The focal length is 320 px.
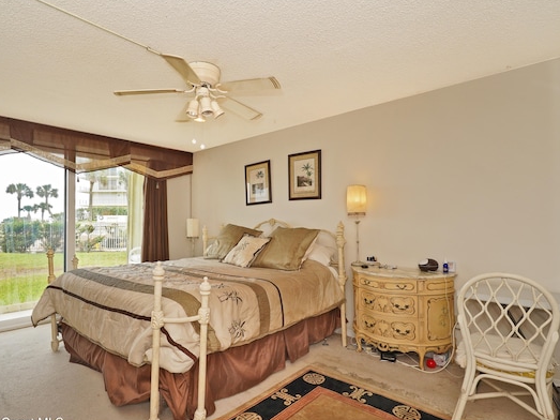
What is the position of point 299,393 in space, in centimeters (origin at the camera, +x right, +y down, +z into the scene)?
(14, 139, 239)

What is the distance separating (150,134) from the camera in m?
4.42

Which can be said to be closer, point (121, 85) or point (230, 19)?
point (230, 19)

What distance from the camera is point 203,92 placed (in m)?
2.34

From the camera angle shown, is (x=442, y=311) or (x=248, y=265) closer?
(x=442, y=311)

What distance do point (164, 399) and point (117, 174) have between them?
3591mm

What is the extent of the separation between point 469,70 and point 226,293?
8.95 feet

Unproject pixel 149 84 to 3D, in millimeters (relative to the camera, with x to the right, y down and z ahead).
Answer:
(-1166, -1116, 2768)

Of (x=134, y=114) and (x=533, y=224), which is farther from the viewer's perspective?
(x=134, y=114)

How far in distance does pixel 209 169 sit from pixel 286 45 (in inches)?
134

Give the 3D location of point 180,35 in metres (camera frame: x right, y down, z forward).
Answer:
(-0.67, -1.15, 2.09)

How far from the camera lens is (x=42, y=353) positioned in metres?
3.02

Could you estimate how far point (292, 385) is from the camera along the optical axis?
8.24ft

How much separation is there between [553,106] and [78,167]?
17.0 ft

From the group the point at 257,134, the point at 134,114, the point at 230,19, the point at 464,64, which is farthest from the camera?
the point at 257,134

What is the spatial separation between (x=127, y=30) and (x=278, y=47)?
1.01 meters

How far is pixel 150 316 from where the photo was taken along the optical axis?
205 centimetres

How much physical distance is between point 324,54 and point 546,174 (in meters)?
2.01

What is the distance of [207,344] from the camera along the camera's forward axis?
2.09m

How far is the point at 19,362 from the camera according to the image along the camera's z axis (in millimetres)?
2796

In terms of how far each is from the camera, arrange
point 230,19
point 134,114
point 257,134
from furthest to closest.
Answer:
1. point 257,134
2. point 134,114
3. point 230,19

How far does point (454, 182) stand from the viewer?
3.07m

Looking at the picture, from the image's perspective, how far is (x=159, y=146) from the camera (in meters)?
5.12
